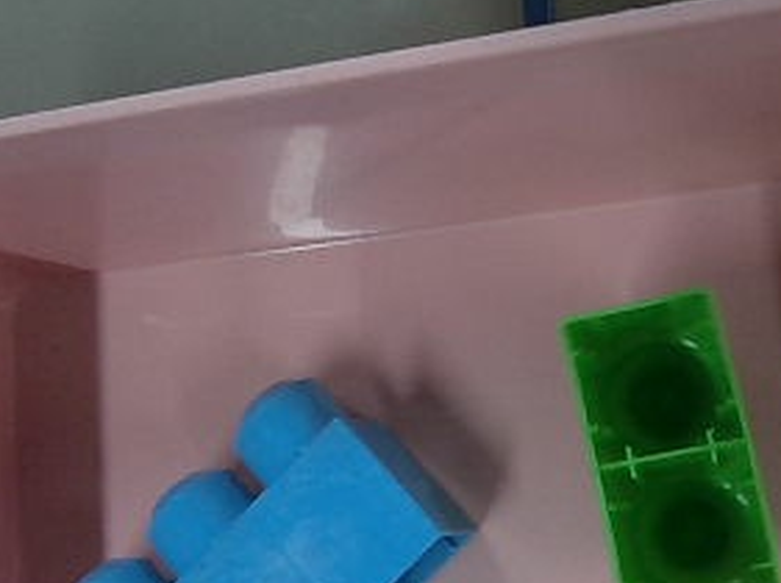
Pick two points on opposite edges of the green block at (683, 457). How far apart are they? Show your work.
Real size ≈ 3.3 cm
Edges: (597, 477), (751, 443)
Apparent size = √((751 − 597)² + (477 − 443)²) = 158 px
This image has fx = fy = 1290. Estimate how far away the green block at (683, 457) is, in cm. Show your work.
Distance = focal length × real size / apparent size = 1290 × 3.3 / 158 = 26.9 cm
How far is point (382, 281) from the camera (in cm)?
34.0
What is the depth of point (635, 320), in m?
0.273
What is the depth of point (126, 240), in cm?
33.3
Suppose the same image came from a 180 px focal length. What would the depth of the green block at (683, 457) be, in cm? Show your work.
Distance = focal length × real size / apparent size = 180 × 3.3 / 158 = 3.8 cm
